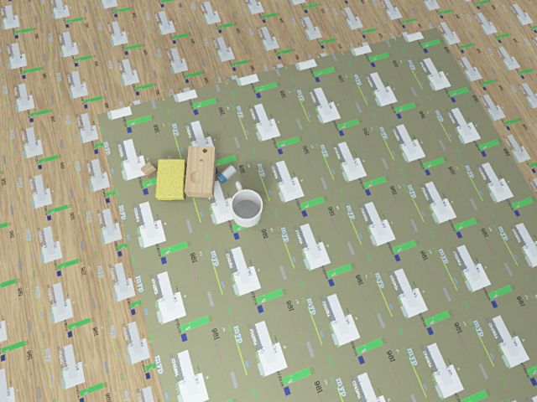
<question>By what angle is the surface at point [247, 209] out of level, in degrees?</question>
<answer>0</answer>
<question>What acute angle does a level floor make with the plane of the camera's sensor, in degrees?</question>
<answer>16</answer>
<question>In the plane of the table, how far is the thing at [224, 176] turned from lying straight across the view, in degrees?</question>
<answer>44</answer>
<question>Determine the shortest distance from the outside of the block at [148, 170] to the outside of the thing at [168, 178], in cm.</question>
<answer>0.8</answer>
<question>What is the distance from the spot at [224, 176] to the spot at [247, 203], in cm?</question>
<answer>9.5</answer>
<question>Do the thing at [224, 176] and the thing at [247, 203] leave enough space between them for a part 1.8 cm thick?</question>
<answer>Yes</answer>
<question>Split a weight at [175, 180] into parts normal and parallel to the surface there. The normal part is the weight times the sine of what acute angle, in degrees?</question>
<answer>90</answer>
